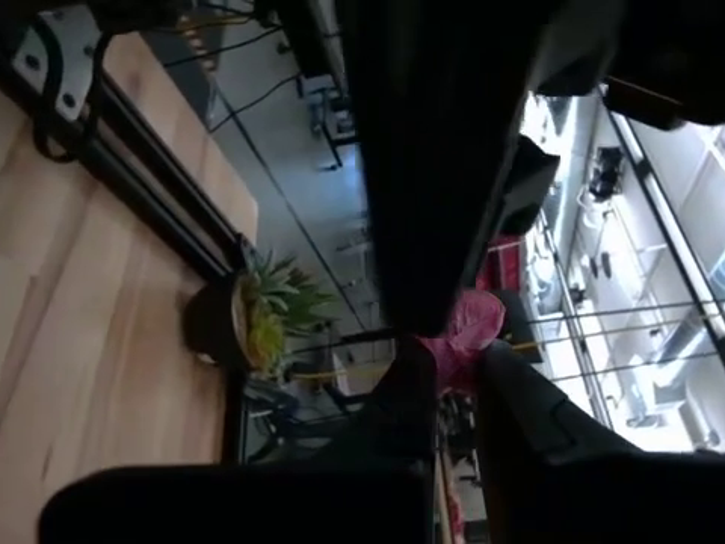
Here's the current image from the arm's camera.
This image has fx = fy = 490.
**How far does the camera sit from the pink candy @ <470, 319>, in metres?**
About 0.102 m from the camera.

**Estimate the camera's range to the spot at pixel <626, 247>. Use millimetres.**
It's about 4203 mm away.

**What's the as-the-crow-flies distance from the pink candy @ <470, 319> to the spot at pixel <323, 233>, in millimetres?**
About 4120 mm, straight-line.

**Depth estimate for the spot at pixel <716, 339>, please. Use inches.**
Around 128.0 in.

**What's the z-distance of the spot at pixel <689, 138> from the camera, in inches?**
The spot at pixel <689, 138> sits about 134.1 in away.

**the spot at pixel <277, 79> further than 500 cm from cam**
no

